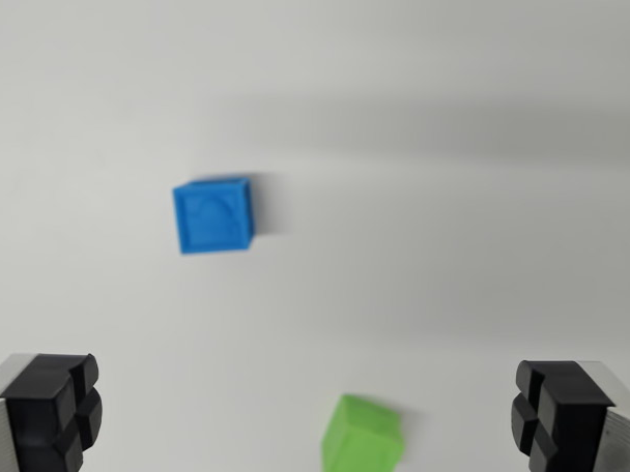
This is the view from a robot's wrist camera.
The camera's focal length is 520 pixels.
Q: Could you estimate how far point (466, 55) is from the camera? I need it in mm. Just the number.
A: 441
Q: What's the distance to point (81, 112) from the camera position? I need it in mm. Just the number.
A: 445
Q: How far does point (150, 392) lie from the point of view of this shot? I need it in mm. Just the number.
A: 491
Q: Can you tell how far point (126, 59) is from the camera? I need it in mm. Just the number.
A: 437
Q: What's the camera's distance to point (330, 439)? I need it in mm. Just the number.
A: 477
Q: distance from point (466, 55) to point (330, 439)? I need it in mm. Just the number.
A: 356
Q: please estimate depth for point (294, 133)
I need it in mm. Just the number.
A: 450
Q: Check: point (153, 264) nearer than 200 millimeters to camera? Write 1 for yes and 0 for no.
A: 0
